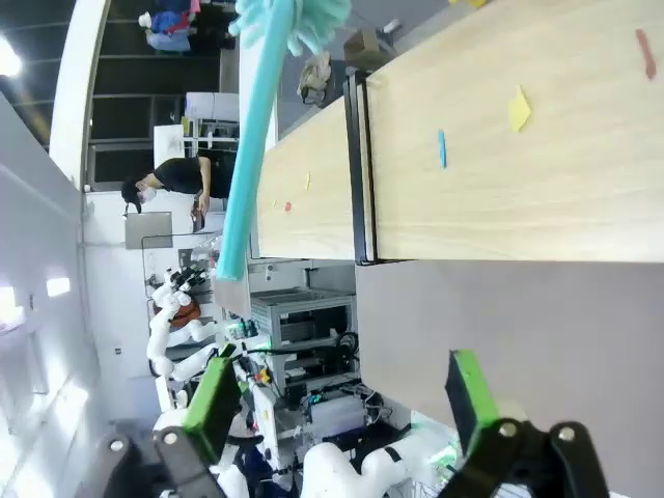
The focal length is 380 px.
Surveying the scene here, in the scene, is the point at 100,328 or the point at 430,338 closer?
the point at 430,338

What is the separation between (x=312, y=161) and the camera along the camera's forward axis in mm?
500

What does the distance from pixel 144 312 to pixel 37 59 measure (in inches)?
173.05

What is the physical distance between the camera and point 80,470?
3285 mm

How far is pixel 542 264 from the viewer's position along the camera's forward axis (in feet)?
1.828

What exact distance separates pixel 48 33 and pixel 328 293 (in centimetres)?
499.5

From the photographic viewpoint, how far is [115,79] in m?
4.192

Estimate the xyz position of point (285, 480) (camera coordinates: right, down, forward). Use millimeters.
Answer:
(-372, 1810, 2656)

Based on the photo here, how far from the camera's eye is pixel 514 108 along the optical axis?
227mm

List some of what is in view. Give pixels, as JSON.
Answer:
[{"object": "teal duster", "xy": [247, 156]}]

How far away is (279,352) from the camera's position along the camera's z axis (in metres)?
2.318

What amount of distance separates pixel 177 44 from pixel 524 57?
5.049 metres

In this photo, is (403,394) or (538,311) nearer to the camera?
(538,311)

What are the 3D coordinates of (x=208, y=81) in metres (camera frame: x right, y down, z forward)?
(-1.783, -2.526, 4.822)

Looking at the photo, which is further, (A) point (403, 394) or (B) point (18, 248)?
(B) point (18, 248)

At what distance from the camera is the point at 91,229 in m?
5.370

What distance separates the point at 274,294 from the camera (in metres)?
3.018

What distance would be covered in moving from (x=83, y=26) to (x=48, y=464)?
522.4 centimetres
